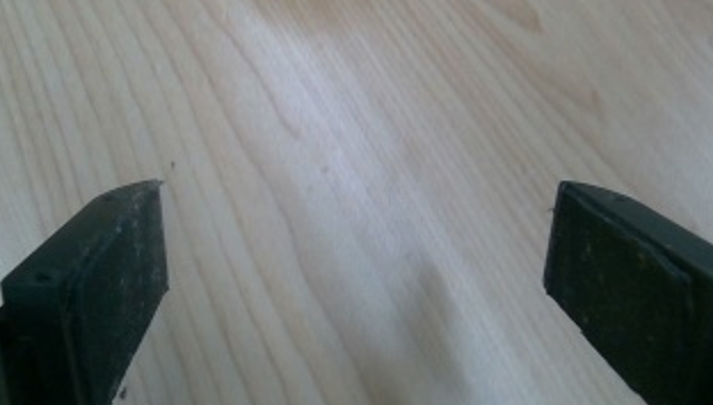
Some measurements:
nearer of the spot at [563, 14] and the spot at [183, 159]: The spot at [183, 159]
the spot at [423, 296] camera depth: 15.0 cm
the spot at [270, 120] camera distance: 16.0 cm
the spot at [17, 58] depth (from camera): 15.7 cm
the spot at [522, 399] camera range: 14.5 cm
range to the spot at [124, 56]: 16.1 cm
